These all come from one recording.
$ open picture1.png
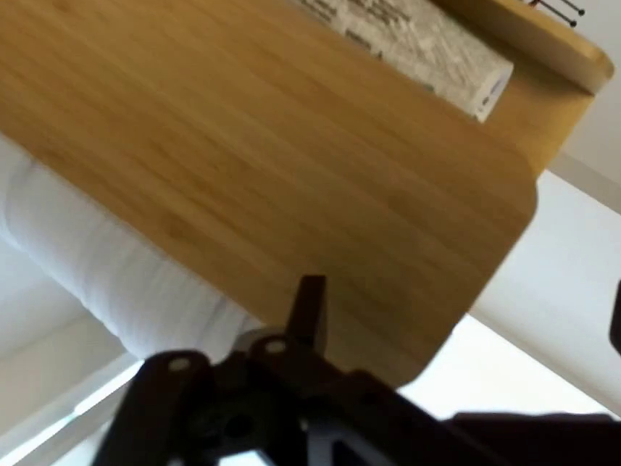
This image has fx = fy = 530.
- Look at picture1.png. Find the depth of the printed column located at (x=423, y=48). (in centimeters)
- Approx. 19.2 cm
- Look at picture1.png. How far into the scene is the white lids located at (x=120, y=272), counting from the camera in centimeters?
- Approx. 19.7 cm
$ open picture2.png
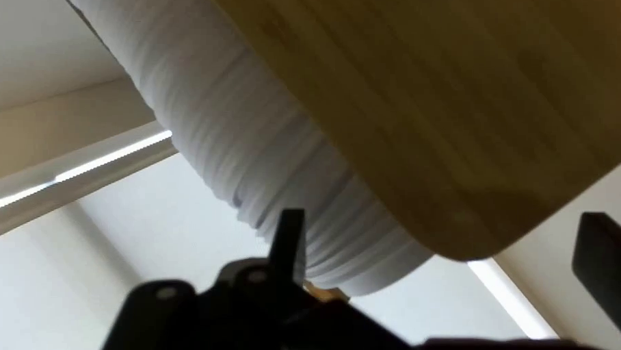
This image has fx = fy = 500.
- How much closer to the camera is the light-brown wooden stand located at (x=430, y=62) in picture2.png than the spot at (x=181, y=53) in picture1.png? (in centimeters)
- 4.3 cm
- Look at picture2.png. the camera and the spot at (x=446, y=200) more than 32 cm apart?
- No
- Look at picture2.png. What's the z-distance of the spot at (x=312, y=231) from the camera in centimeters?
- Approx. 16.6 cm
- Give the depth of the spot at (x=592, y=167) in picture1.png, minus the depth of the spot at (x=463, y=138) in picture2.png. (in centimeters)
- 124.6 cm
